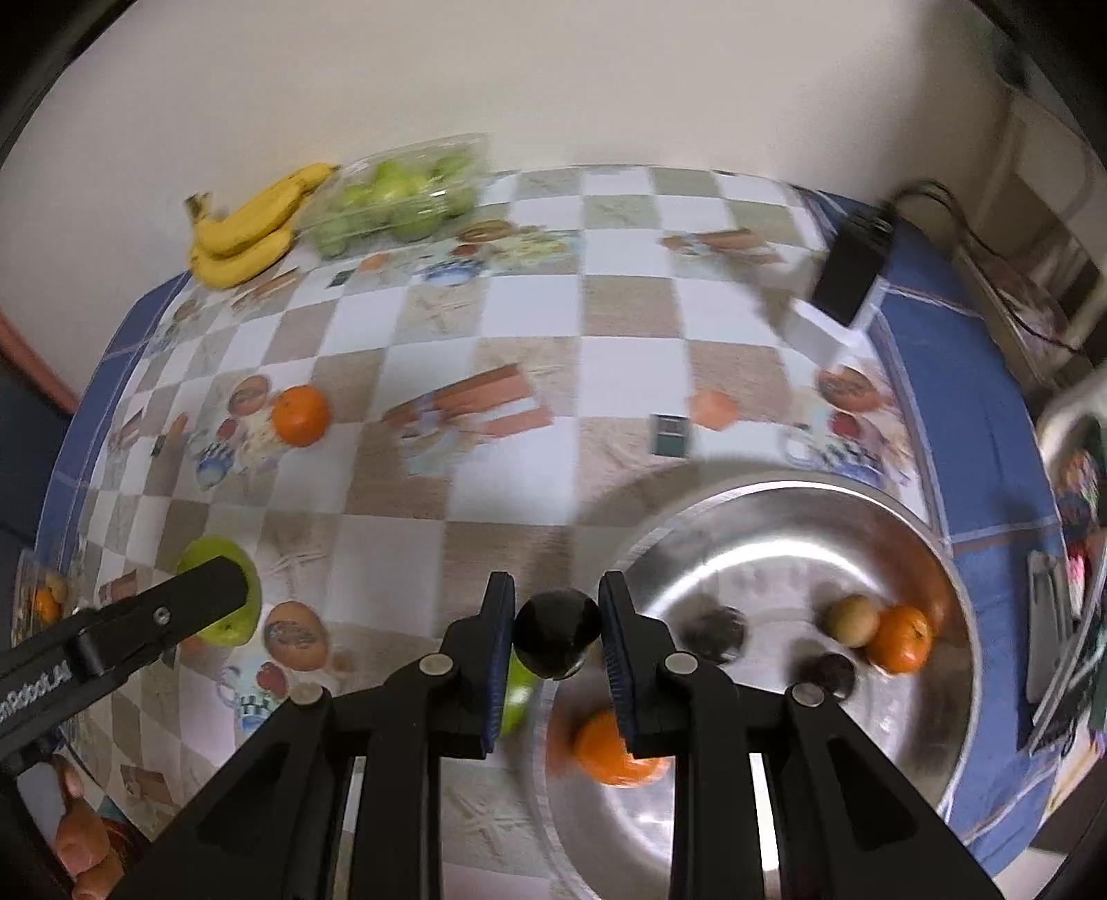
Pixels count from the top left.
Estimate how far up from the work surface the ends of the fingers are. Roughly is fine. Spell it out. Seven centimetres
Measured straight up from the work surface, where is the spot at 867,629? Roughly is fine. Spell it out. Two centimetres
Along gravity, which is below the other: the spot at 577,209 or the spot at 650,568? The spot at 577,209
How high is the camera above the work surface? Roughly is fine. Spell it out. Twenty centimetres
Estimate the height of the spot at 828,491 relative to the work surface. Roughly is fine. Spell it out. Three centimetres
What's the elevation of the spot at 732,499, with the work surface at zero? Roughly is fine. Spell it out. Three centimetres
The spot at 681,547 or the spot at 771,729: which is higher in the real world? The spot at 771,729
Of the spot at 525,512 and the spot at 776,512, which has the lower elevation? The spot at 525,512
